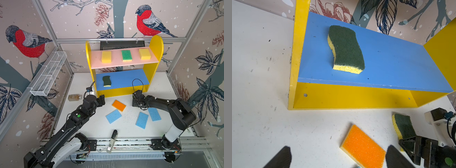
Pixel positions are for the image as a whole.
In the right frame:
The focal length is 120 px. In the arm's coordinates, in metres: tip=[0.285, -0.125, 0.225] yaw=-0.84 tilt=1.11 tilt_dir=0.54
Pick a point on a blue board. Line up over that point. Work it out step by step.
Blue board: at (397, 63)
Where the gripper would land: (300, 164)
Gap right in the image ≈ 0.214 m
Gap up in the image ≈ 0.225 m
Image right, in the arm's axes = (cos(yaw), sin(yaw)) = (cos(-0.84), sin(-0.84)) = (0.667, -0.745)
Image up, in the arm's axes = (-sin(yaw), cos(yaw)) = (0.745, 0.667)
Move = gap right × image right + gap up × image up = 0.214 × (0.667, -0.745) + 0.225 × (0.745, 0.667) = (0.310, -0.009) m
New position = tip + move = (0.285, -0.125) + (0.310, -0.009) = (0.595, -0.134) m
Length of the move = √(0.310² + (-0.009)²) = 0.310 m
Lined up before moving (within 0.02 m)? 0.310 ≥ 0.02, so no
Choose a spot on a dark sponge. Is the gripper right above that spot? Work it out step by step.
Dark sponge: at (403, 126)
Where the gripper would land: (300, 164)
Gap right in the image ≈ 0.318 m
Gap up in the image ≈ 0.102 m
Image right, in the arm's axes = (cos(yaw), sin(yaw)) = (cos(-0.84), sin(-0.84)) = (0.667, -0.745)
Image up, in the arm's axes = (-sin(yaw), cos(yaw)) = (0.745, 0.667)
Move = gap right × image right + gap up × image up = 0.318 × (0.667, -0.745) + 0.102 × (0.745, 0.667) = (0.288, -0.169) m
New position = tip + move = (0.285, -0.125) + (0.288, -0.169) = (0.573, -0.294) m
Length of the move = √(0.288² + (-0.169)²) = 0.334 m
Lined up (within 0.02 m)? 0.334 ≥ 0.02, so no
